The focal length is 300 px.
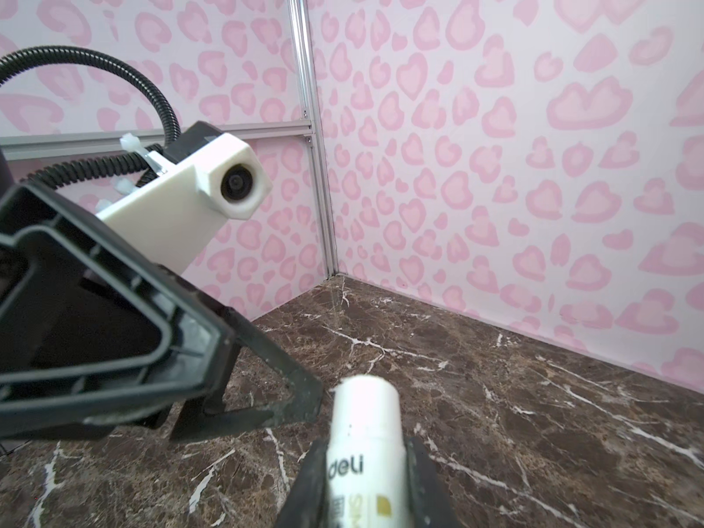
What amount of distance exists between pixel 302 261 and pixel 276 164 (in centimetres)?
26.4

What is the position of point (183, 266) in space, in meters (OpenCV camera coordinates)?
(-0.091, 0.001, 0.164)

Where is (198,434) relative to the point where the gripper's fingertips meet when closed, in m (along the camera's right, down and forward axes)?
(-0.076, 0.026, 0.051)

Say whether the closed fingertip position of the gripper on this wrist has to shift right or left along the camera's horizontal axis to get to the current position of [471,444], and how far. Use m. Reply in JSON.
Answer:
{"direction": "right", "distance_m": 0.152}

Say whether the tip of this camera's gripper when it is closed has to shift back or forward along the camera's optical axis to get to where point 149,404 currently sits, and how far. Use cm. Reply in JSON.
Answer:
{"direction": "back", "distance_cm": 2.2}

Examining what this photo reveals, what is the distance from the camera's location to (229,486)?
370 mm

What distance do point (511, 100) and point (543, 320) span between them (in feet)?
1.240

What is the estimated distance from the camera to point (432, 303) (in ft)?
2.254

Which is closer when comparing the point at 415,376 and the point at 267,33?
the point at 415,376

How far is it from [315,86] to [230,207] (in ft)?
2.422

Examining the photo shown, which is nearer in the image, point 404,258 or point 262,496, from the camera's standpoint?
point 262,496

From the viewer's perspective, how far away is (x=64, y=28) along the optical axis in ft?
1.592

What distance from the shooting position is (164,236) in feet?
0.494

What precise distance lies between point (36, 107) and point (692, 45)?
0.913 metres

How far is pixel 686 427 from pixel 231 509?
567 mm

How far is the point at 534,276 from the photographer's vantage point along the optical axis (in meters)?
0.543

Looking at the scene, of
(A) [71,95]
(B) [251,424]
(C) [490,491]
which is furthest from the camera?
(A) [71,95]

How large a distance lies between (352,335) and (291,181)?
43.1 centimetres

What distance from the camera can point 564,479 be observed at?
0.326m

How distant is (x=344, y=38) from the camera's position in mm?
685

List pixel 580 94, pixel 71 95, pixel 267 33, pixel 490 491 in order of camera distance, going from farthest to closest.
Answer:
pixel 267 33 > pixel 71 95 > pixel 580 94 > pixel 490 491

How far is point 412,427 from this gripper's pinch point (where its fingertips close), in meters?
0.364

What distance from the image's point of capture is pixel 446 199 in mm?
622

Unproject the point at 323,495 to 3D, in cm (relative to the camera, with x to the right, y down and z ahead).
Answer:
(-0.7, 5.6, 7.7)

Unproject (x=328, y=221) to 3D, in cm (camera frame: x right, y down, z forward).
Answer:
(-7.0, -11.7, 88.9)

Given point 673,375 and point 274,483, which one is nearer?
point 274,483

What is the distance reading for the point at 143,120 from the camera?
0.572 metres
